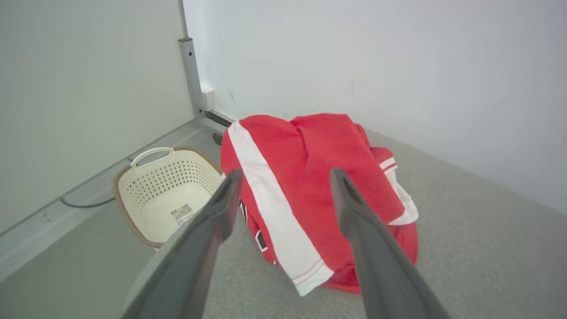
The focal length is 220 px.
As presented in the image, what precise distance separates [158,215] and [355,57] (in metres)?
0.720

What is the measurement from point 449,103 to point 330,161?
1.395 feet

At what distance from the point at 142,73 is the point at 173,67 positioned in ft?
0.357

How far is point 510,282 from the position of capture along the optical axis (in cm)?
23.9

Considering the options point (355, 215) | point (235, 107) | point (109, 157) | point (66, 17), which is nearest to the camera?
point (355, 215)

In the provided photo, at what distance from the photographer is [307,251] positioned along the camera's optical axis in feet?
0.709

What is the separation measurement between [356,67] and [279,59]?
0.762 ft

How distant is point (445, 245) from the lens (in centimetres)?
26.8

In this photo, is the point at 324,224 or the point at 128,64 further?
the point at 128,64

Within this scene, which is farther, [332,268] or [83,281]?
[83,281]

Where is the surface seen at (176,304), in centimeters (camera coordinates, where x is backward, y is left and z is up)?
(-5.4, 2.8, -3.5)

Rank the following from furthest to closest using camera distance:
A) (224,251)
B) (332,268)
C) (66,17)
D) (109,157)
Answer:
1. (109,157)
2. (66,17)
3. (224,251)
4. (332,268)

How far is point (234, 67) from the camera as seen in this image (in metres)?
0.744

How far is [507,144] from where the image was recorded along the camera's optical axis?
1.512ft

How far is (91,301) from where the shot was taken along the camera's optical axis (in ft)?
1.666

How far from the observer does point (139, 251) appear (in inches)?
23.96

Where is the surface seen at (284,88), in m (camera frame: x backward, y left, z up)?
(-0.683, 0.001, 0.256)

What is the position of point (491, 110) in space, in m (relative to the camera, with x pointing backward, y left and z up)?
(-0.449, -0.452, 0.128)

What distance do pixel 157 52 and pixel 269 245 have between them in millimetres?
696

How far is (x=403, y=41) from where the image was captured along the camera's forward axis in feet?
1.542

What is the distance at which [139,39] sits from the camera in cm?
56.7

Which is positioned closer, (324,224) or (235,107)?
(324,224)

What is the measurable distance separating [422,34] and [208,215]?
58.0 centimetres
